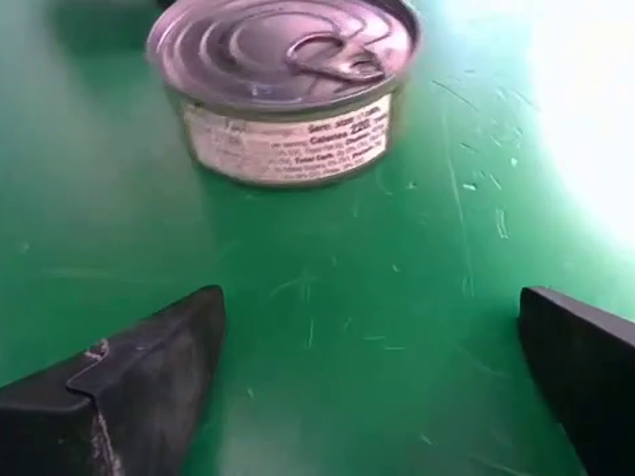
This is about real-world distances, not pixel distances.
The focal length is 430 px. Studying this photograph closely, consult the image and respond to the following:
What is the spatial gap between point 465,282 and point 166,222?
0.086 metres

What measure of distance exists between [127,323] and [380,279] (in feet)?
0.211

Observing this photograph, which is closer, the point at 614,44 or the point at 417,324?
the point at 417,324

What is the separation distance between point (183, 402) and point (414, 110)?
0.120 m

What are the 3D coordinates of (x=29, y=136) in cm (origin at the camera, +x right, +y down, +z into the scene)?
(-10.0, -3.5, 15.3)

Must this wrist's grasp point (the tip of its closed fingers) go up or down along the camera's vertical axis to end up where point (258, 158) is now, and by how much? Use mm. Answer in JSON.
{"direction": "up", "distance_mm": 42}

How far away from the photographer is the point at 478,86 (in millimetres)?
160

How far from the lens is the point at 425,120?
14.9 centimetres

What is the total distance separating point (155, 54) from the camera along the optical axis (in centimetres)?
12.5

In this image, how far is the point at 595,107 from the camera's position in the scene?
0.150 m

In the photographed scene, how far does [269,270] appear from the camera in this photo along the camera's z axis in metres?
0.115

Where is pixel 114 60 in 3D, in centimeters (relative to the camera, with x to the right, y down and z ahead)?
(-8.3, -7.3, 18.0)

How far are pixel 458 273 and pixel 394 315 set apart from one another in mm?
21

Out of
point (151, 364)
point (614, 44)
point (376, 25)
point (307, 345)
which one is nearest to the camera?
point (151, 364)

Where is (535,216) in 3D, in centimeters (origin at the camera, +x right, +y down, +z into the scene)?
(6.4, -0.6, 12.2)

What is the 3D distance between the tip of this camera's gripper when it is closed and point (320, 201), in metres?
0.039

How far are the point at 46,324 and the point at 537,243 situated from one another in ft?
0.427

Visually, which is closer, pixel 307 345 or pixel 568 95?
pixel 307 345

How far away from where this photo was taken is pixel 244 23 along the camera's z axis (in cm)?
13.1

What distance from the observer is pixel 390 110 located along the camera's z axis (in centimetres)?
12.7

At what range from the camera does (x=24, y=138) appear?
15.3 cm

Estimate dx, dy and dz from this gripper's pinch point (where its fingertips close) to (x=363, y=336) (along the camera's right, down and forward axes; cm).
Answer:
(-0.6, 0.5, -0.6)

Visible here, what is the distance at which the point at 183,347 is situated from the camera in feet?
0.275

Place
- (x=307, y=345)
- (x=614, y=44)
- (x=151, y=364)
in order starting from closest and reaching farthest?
1. (x=151, y=364)
2. (x=307, y=345)
3. (x=614, y=44)

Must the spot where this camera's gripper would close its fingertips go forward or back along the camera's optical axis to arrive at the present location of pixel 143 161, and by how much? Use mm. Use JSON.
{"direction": "forward", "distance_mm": 35}

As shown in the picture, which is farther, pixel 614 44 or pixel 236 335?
pixel 614 44
